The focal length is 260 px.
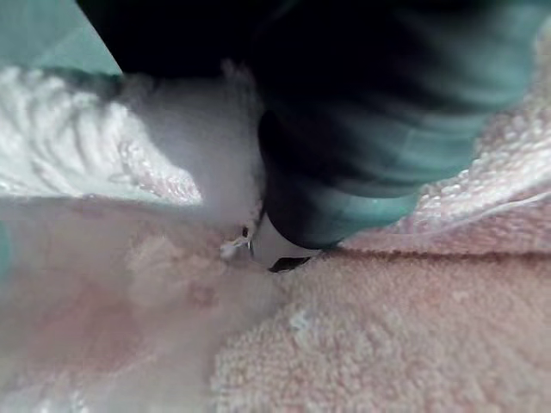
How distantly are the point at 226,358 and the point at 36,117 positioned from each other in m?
0.100

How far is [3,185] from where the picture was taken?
0.308ft

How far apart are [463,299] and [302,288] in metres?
0.056

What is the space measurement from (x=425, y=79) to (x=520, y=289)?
0.089 m

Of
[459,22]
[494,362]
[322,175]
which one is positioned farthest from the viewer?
[494,362]

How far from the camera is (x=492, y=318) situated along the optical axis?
85 millimetres

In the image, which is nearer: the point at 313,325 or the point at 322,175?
the point at 322,175

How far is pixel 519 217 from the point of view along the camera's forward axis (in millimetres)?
76

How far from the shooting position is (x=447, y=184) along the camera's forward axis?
0.236 feet

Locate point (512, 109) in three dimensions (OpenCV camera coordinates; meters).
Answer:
(0.053, -0.024, 0.059)

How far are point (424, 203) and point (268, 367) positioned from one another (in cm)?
7.1

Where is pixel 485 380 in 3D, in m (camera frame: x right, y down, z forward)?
(0.061, 0.050, 0.076)

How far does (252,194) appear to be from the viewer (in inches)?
3.11

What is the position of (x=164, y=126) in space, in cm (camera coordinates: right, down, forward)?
(-3.5, -2.6, 7.8)

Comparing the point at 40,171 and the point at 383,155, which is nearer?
the point at 383,155

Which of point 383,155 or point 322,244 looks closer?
point 383,155

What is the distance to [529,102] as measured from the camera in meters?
0.060

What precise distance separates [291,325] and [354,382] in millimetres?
26

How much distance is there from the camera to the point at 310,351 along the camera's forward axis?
0.086 m

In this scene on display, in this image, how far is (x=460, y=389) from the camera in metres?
0.075

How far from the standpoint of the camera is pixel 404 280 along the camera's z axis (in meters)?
0.095

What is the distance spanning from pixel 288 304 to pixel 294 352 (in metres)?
0.017

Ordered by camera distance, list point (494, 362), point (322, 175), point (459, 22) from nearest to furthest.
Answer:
point (459, 22) < point (322, 175) < point (494, 362)
